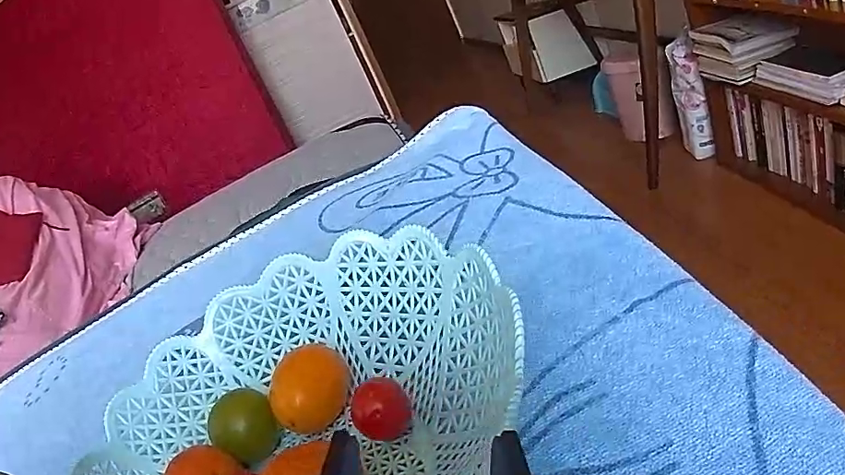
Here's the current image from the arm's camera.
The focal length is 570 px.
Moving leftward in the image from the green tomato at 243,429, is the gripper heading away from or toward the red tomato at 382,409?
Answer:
Away from
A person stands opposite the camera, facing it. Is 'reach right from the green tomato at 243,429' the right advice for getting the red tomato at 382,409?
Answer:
No
